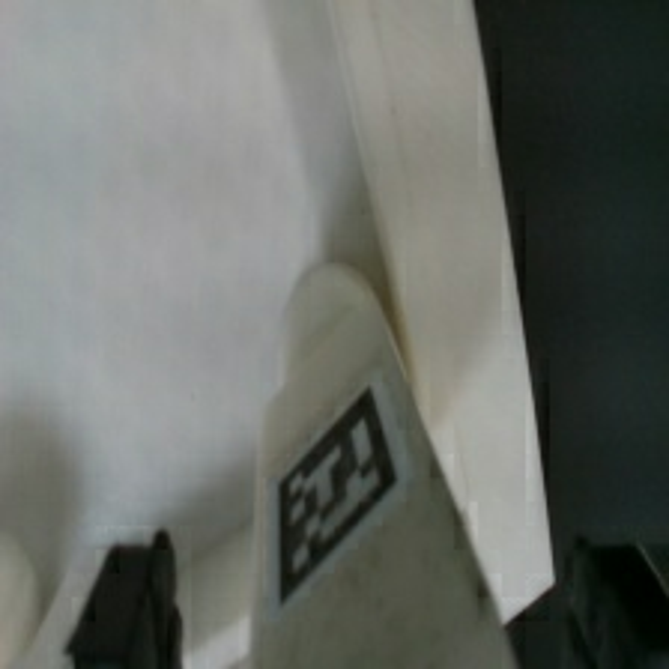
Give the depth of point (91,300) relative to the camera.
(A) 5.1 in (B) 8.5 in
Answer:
(A) 5.1 in
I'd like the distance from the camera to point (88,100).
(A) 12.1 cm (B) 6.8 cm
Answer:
(A) 12.1 cm
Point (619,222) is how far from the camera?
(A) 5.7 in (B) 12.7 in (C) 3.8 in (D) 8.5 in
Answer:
(A) 5.7 in
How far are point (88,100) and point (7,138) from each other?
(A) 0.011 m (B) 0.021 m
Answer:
(B) 0.021 m
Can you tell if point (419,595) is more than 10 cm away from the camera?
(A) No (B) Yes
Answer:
(A) No
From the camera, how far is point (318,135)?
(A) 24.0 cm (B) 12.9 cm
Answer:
(B) 12.9 cm
